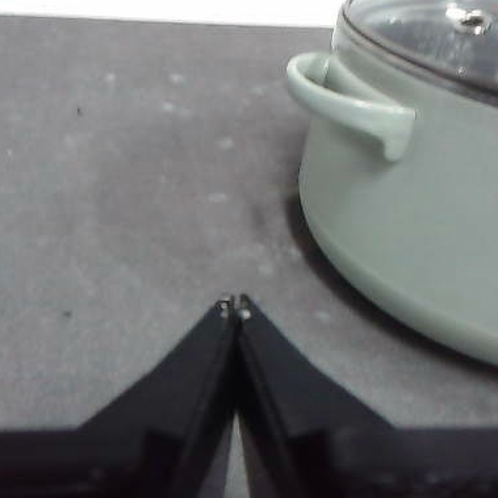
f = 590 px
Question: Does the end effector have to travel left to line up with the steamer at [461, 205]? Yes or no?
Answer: No

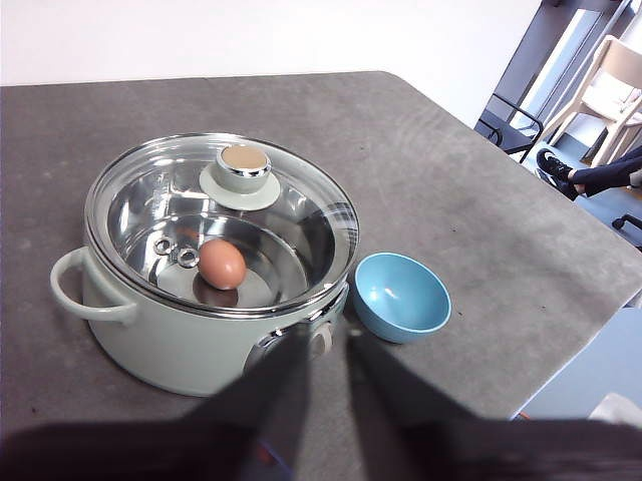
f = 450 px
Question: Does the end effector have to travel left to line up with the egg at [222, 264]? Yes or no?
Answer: Yes

